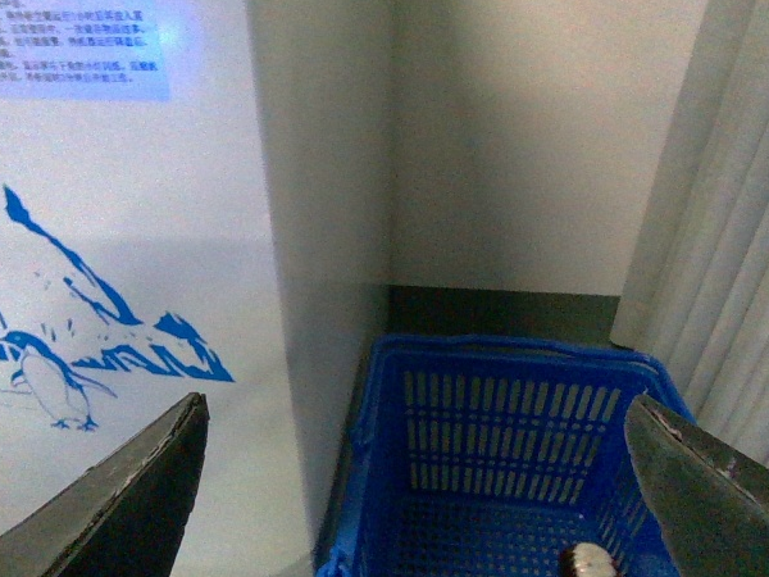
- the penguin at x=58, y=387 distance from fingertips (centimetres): 29.1
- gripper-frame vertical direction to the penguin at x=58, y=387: down
